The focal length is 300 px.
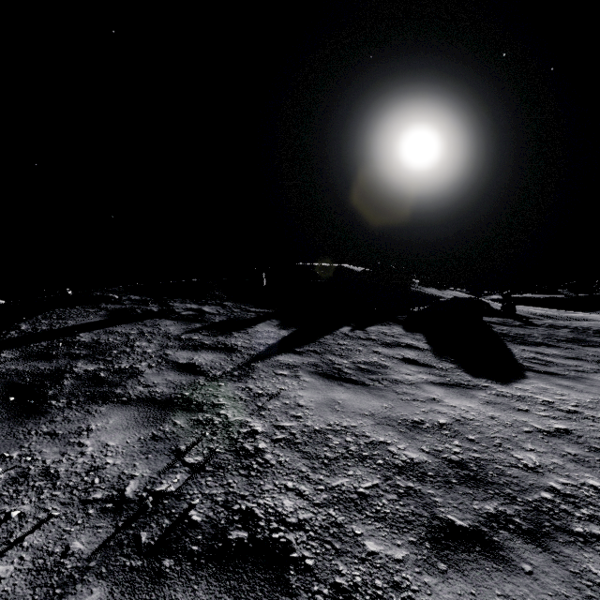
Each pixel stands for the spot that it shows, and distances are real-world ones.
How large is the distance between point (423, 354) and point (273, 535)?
5.28 metres

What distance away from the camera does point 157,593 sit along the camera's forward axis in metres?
1.57

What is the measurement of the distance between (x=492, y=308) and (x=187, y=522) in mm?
16834

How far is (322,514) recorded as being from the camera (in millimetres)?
2102

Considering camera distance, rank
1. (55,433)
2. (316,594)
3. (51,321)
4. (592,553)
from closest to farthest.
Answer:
(316,594), (592,553), (55,433), (51,321)

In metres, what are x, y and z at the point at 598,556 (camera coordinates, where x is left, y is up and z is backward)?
(-1.84, -1.58, -1.85)

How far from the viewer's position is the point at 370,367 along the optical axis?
17.9 feet

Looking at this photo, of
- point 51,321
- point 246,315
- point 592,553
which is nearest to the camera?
point 592,553

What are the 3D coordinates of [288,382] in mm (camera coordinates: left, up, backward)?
(176, -1235, -4516)

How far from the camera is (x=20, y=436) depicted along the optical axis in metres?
2.82

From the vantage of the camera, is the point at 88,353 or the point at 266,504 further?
the point at 88,353

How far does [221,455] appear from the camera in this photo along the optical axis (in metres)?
2.71

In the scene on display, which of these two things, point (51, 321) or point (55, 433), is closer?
point (55, 433)

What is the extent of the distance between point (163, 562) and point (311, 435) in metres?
1.62

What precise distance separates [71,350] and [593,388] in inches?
344

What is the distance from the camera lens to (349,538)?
192 cm

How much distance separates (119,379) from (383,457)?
365cm

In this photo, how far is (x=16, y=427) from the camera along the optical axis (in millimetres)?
2953

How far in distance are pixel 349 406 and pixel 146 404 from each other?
244cm

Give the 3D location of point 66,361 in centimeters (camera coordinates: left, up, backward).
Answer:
(364, -96, -467)

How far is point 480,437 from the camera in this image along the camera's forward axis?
312 centimetres

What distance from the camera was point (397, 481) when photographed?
2445 mm

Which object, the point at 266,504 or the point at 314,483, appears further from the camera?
the point at 314,483
